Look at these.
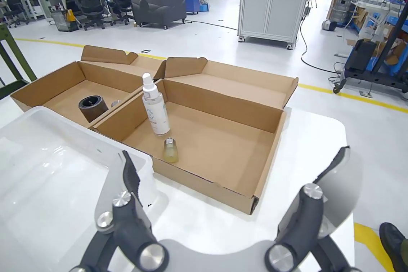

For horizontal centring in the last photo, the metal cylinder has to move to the right.
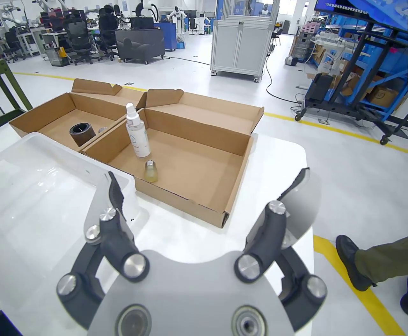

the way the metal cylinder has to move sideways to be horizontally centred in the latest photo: right.
